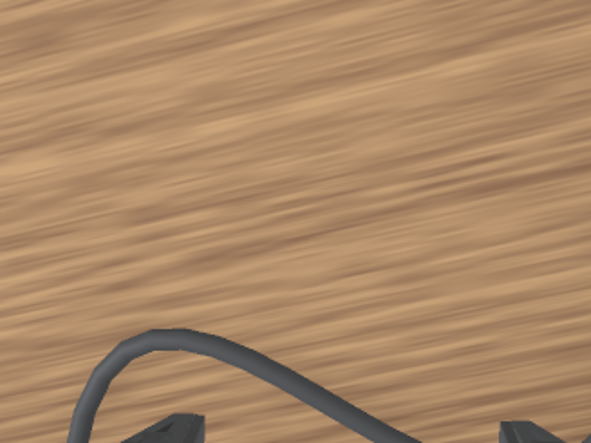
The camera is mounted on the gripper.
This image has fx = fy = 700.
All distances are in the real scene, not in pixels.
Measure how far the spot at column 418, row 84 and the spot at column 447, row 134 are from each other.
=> 17 mm
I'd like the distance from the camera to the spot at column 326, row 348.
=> 217 mm
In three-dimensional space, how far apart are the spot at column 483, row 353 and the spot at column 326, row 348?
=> 48 mm
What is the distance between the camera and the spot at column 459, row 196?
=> 199 mm
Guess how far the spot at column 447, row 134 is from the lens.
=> 194 mm
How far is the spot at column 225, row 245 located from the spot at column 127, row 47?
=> 63 mm
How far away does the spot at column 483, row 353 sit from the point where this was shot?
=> 210 mm
